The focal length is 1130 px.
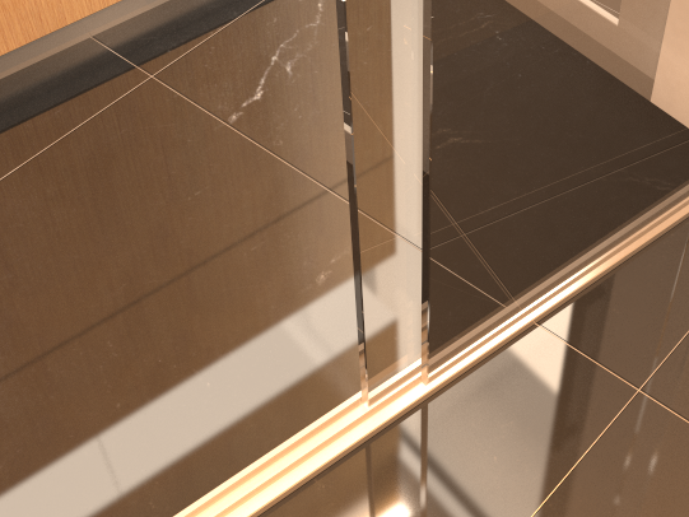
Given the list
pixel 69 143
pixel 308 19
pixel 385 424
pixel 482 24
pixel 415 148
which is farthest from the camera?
pixel 308 19

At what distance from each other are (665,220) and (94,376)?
3.79ft

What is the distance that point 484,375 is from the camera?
2.08 m

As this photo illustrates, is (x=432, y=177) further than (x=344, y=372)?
No

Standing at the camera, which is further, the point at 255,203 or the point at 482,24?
the point at 255,203

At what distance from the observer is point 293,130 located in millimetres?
2508

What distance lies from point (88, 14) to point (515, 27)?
1.41m

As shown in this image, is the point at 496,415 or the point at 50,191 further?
the point at 50,191

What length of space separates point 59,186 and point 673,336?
130cm

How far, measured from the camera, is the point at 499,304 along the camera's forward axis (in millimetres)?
2032

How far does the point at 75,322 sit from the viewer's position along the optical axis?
7.21ft

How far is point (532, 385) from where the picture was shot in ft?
6.75

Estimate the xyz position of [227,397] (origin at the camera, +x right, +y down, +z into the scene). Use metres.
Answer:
(-0.21, 0.25, 2.07)

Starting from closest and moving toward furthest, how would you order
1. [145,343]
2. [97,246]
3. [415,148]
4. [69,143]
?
[415,148] → [145,343] → [97,246] → [69,143]

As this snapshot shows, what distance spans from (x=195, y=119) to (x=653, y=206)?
1.03 meters

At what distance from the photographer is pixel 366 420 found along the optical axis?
79.5 inches

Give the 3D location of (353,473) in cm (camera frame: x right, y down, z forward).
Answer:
(2, 37, 196)

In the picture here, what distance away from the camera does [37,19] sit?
256 centimetres

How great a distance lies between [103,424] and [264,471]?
1.03ft

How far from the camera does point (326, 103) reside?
8.40 ft

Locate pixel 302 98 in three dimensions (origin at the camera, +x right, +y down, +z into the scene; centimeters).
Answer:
(-10, -37, 257)

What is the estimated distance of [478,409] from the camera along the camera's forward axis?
2.03 m

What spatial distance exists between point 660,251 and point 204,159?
3.22ft
